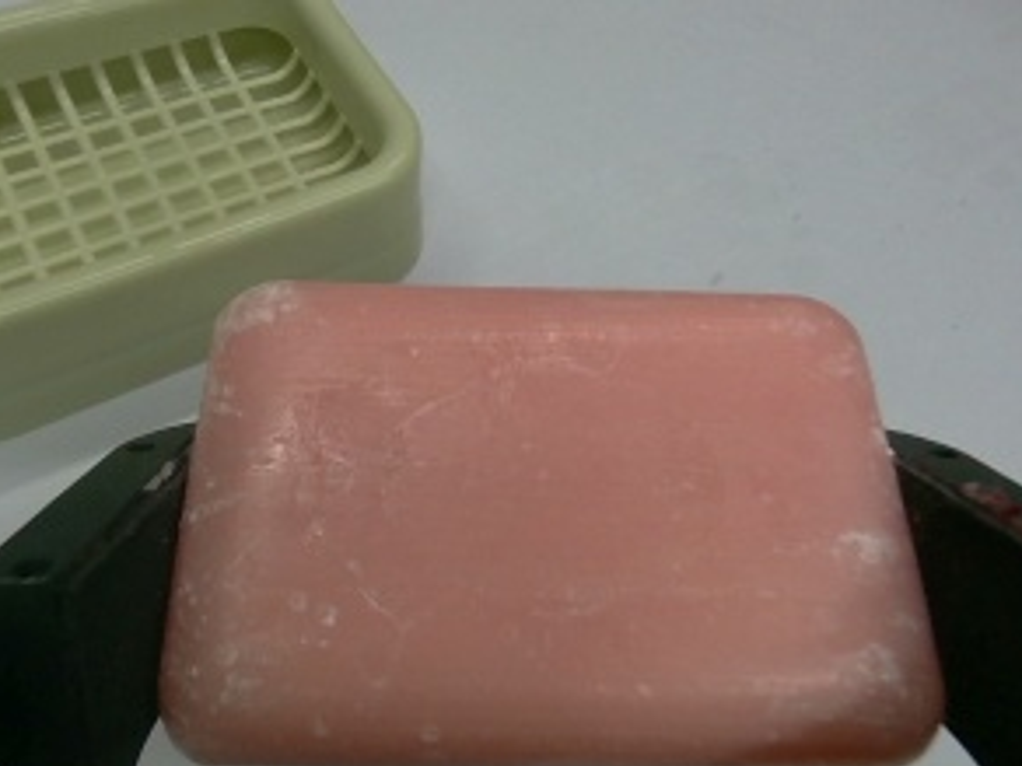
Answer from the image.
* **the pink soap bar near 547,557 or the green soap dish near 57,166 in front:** The pink soap bar.
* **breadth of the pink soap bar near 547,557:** 48 millimetres.
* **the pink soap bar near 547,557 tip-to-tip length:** 71 millimetres.
